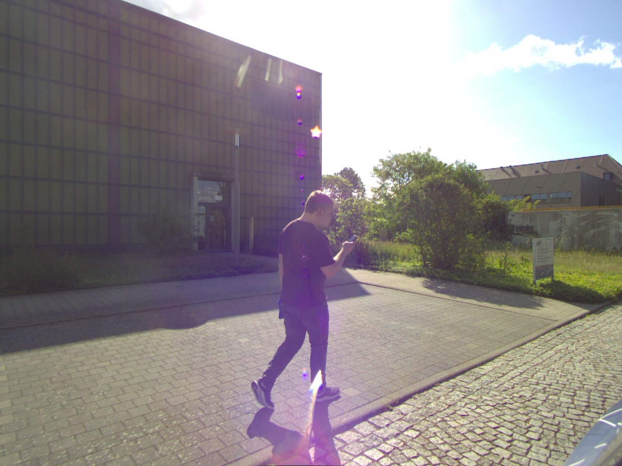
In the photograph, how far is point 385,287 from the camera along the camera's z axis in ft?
30.1

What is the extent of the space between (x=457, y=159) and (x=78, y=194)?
75.6 feet

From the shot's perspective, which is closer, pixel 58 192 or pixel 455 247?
pixel 455 247

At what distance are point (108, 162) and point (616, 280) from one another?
17409 millimetres

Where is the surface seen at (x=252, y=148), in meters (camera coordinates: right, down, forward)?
(-3.01, -4.19, 19.78)

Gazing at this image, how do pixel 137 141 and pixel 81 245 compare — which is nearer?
pixel 81 245

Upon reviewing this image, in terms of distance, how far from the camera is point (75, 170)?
47.5 ft

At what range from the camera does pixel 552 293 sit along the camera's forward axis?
29.0ft

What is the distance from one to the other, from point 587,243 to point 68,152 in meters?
24.1

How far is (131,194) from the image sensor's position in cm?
1581

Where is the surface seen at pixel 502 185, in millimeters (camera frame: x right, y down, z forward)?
(32897, -7848, 67169)

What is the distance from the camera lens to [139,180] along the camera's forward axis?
15994 millimetres

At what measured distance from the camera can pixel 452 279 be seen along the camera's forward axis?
10615 mm

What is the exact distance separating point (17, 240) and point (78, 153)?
3697 mm

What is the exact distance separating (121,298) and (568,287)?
31.0 feet

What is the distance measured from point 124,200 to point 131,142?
2.37m

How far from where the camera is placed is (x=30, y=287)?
788 cm

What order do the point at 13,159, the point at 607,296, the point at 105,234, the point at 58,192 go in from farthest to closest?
the point at 105,234 → the point at 58,192 → the point at 13,159 → the point at 607,296

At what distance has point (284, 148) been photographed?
832 inches

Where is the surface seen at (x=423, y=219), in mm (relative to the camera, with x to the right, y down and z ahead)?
(3445, -399, 11980)

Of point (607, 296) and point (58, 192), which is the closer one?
point (607, 296)

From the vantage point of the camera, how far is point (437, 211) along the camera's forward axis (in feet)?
38.9

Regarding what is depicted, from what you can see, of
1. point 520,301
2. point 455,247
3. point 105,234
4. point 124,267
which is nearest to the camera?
point 520,301
